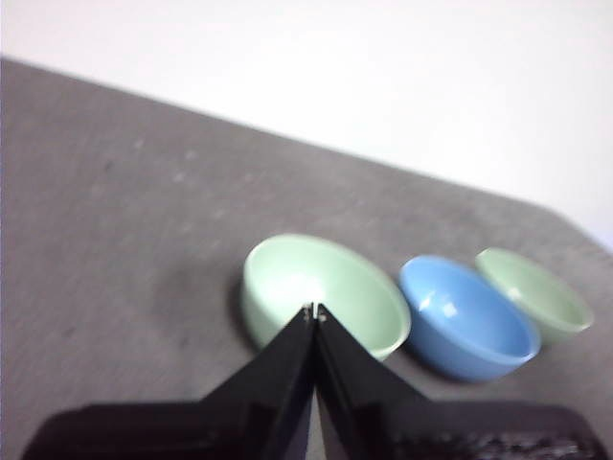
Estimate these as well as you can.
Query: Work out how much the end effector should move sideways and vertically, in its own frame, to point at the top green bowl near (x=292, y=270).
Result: Left by 1.9 cm, then down by 9.9 cm.
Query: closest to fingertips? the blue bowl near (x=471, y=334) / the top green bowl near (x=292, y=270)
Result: The top green bowl.
